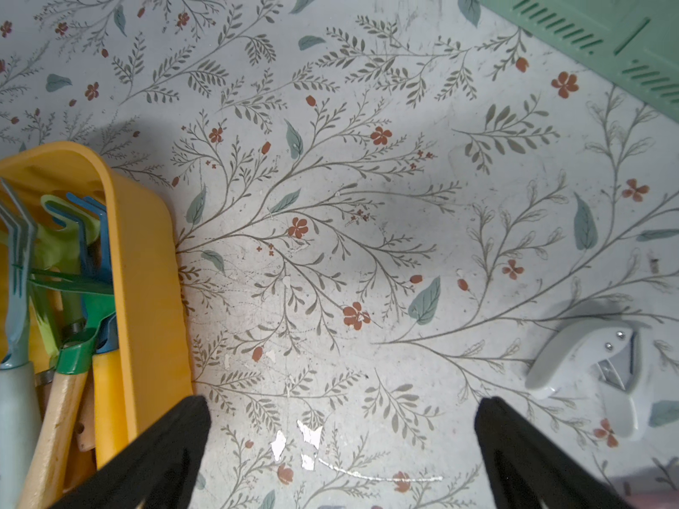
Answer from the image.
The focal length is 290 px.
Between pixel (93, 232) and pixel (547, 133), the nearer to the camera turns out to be pixel (547, 133).
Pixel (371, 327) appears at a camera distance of 8.3 inches.
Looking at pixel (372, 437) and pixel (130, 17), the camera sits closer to pixel (372, 437).
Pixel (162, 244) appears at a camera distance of 8.9 inches.
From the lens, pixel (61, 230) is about 9.9 inches away.
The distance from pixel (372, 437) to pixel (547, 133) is 9.2 inches.
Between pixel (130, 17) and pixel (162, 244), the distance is 9.0 inches.
